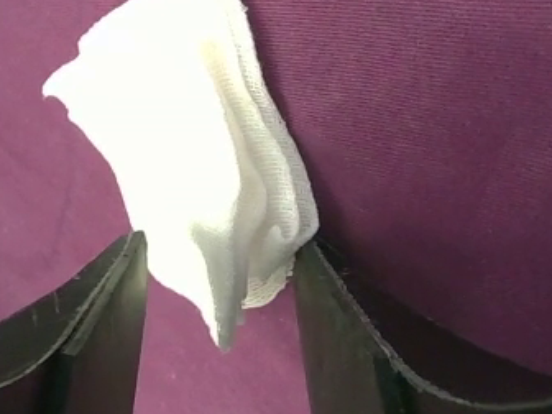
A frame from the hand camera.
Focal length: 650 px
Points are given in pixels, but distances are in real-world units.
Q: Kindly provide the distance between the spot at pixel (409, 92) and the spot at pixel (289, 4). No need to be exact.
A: 29 mm
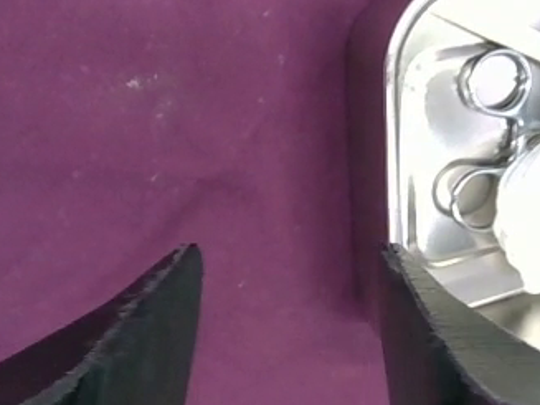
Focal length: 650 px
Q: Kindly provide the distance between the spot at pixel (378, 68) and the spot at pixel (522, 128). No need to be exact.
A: 100 mm
